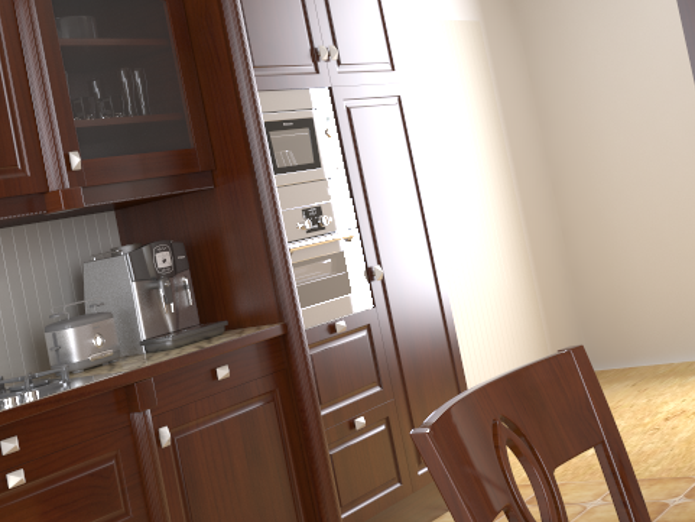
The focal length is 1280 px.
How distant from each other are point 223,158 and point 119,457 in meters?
1.05

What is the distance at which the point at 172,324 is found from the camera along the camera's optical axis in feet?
12.5

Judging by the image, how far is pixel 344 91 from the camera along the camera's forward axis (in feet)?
14.4

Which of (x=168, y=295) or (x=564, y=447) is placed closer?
(x=564, y=447)

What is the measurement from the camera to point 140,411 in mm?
3311

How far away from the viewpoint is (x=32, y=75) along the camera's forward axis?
3.34 m

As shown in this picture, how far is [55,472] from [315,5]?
194 centimetres

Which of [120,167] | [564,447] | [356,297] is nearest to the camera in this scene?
[564,447]

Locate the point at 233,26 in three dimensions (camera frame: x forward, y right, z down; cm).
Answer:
(383, -35, -71)

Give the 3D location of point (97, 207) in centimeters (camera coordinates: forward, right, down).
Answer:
(366, -72, -15)

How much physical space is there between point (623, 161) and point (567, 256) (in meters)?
0.62

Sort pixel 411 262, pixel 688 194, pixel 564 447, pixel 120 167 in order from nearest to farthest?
pixel 564 447, pixel 120 167, pixel 411 262, pixel 688 194

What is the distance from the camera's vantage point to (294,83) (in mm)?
4151

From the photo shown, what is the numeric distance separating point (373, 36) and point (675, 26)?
8.36ft

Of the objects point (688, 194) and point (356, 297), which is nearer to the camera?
point (356, 297)

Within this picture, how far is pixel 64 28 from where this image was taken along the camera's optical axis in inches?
137

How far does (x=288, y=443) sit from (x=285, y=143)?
940mm

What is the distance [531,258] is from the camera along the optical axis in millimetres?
6709

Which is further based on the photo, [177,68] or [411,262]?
[411,262]

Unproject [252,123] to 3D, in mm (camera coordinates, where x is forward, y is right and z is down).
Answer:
(3838, -289, -415)

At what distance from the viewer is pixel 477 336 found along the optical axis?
20.0 ft

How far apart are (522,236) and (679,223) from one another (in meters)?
0.83

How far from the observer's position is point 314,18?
4.30 m
